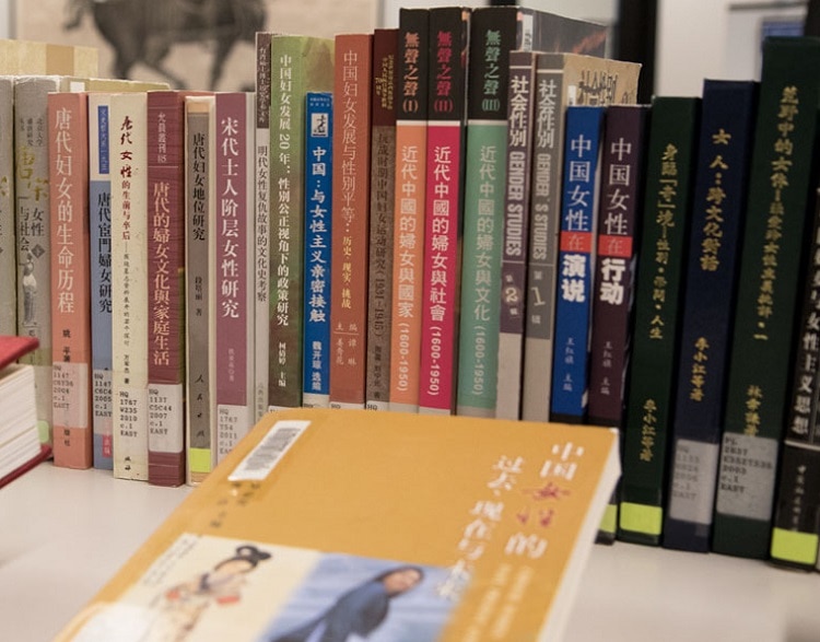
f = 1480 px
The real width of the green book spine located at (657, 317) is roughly 2 cm.
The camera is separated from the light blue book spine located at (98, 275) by 80 cm.
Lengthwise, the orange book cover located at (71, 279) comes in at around 20 cm.
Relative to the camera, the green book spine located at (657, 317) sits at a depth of 71 cm.
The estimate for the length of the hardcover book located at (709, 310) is 22 cm.
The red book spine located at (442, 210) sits 73 cm from the camera.
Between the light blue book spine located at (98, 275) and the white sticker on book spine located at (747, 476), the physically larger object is the light blue book spine.
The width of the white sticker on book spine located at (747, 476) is 3 cm.
